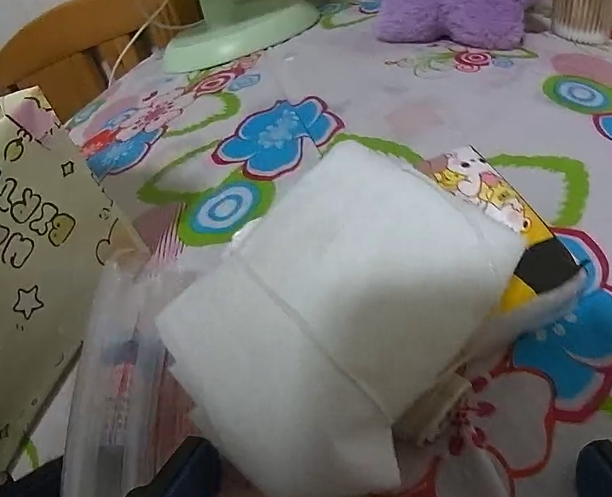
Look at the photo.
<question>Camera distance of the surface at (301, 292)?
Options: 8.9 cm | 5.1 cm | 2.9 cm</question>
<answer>8.9 cm</answer>
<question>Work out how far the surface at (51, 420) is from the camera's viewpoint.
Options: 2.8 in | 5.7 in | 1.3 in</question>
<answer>5.7 in</answer>
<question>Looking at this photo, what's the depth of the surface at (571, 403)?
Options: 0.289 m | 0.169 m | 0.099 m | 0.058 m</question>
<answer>0.099 m</answer>
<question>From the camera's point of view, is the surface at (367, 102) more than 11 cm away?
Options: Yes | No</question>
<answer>Yes</answer>
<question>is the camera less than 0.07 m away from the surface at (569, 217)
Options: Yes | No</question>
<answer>No</answer>
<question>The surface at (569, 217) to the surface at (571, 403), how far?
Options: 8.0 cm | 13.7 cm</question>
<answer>8.0 cm</answer>
